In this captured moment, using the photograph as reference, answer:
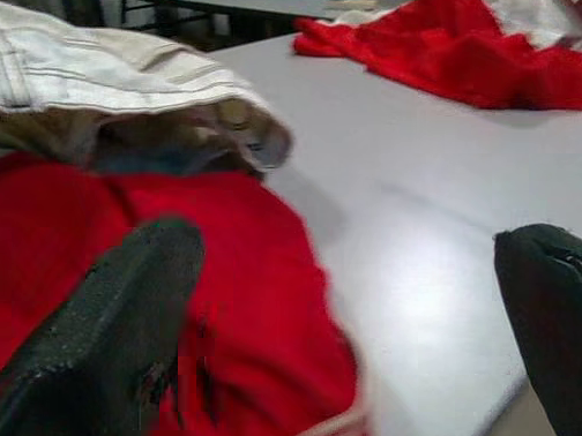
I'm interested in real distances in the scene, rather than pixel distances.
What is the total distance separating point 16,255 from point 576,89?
0.551 m

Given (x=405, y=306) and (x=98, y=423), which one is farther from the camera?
(x=405, y=306)

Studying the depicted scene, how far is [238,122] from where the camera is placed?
314 millimetres

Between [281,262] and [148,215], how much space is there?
0.257 feet

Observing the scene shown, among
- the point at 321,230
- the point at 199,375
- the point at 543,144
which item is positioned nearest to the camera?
the point at 199,375

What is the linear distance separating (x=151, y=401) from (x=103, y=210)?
0.200 metres

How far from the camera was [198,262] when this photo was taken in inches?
3.97

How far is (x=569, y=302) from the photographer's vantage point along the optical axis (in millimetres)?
72

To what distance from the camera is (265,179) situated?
1.318ft

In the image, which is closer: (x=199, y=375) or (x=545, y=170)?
(x=199, y=375)

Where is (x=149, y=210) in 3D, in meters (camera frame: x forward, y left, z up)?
(0.258, 0.076, 0.004)

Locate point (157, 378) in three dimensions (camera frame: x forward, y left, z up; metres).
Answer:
(0.080, 0.022, -0.027)

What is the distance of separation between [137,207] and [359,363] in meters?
0.146

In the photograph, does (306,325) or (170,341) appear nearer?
(170,341)

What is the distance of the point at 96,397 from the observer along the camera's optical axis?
0.204ft

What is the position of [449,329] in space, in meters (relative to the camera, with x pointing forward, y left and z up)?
(0.248, -0.084, -0.059)

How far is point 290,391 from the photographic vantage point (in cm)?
17.0

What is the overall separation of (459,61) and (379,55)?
0.617 feet

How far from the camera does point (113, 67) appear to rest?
301 millimetres

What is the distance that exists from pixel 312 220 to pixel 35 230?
0.579 feet

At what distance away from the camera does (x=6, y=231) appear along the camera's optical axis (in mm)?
247

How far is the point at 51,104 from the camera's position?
241mm

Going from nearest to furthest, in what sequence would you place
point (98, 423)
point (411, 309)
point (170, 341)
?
point (98, 423), point (170, 341), point (411, 309)
